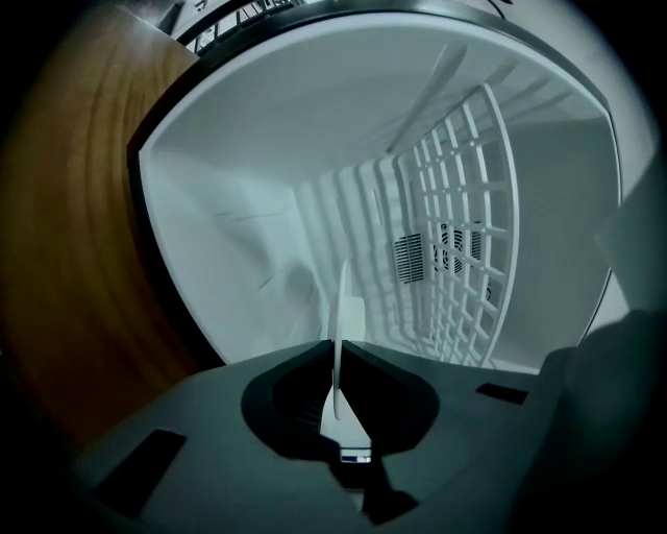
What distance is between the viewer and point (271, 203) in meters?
0.185

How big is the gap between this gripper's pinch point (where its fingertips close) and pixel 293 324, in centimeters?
9.3

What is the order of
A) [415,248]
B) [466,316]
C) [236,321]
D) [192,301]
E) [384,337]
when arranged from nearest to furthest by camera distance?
[192,301]
[236,321]
[466,316]
[415,248]
[384,337]

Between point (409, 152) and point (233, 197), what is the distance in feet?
0.793

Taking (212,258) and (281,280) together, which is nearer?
(212,258)

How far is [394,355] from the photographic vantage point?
7.4cm

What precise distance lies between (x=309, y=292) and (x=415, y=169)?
0.832 ft

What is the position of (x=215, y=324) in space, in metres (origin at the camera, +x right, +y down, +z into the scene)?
(-0.080, 0.040, 0.089)

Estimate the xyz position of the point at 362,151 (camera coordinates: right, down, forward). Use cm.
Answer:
(3.9, -15.7, 18.4)

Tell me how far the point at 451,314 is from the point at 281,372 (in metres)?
0.242

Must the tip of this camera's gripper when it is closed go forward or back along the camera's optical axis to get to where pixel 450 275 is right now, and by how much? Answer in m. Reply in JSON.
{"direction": "forward", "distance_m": 0.069}

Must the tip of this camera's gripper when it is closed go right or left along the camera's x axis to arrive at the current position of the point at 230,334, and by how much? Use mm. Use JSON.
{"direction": "left", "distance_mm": 83}

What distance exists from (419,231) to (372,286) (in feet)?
0.433

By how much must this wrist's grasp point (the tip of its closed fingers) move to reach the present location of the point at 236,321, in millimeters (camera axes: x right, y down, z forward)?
(-82, -11, -4)

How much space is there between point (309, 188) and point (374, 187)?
0.104 m

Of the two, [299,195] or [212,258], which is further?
[299,195]

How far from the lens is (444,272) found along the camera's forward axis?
0.647 ft

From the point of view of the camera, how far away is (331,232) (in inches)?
10.25

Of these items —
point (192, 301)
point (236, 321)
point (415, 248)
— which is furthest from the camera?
point (415, 248)

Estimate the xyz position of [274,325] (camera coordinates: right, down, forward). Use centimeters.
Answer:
(-6.0, 6.0, 14.9)

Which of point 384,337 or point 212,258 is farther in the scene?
point 384,337

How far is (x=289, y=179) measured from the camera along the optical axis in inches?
8.58

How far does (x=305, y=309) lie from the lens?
8.72 inches

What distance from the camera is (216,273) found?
98 millimetres

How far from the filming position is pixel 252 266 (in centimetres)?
13.5

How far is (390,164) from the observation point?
21.2 cm

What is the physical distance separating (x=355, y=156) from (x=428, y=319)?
1.079 ft
